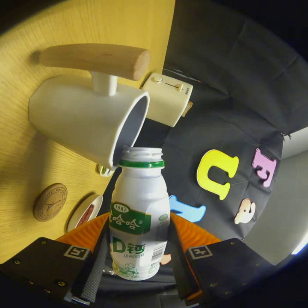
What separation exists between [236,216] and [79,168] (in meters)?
0.972

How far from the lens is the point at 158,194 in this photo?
0.345 feet

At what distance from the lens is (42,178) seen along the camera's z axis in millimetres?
179

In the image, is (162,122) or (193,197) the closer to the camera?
(162,122)

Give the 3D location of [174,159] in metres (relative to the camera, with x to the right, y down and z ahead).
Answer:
(0.115, 0.036, 0.765)

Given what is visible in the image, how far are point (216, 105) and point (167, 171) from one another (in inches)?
24.28

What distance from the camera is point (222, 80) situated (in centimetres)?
74.7

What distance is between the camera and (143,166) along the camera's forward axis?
103 millimetres

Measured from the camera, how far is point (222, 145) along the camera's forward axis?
31.80 inches

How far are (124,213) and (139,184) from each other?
30 millimetres

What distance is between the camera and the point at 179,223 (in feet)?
0.374

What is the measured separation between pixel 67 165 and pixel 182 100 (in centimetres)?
38.6

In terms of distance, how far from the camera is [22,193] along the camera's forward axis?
136 mm

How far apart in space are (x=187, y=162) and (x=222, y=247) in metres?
0.717

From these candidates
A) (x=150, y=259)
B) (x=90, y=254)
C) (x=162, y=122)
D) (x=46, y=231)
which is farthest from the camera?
(x=162, y=122)

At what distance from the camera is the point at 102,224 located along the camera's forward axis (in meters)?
0.108

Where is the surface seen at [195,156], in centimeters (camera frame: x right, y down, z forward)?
(23.7, 1.1, 78.0)

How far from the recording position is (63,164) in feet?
0.770

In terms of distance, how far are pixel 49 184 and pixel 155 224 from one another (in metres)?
0.222

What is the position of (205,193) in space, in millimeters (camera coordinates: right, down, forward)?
(307, 262, 753)

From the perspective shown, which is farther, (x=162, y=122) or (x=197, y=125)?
(x=197, y=125)

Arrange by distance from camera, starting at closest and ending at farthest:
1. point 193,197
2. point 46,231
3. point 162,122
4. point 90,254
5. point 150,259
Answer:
point 90,254 → point 150,259 → point 46,231 → point 162,122 → point 193,197

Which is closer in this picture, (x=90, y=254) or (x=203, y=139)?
(x=90, y=254)
